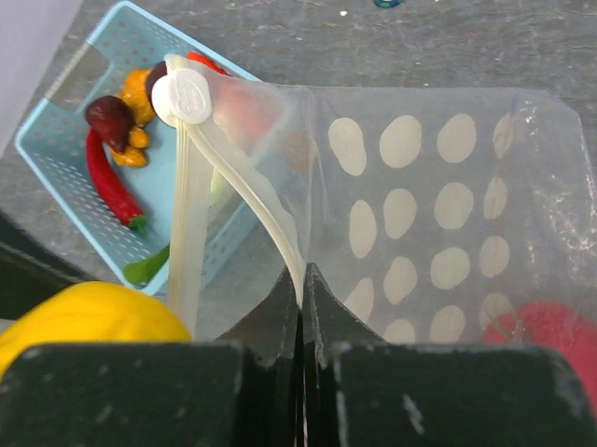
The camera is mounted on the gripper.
Q: How deep is the tomato near <556, 328> relative to the fingertips, in the gripper's pointing direction, in cm?
A: 4.9 centimeters
Q: side-to-side offset of the tomato near <556, 328> from fingertips
Give it in cm.
A: 19.2 centimeters to the right
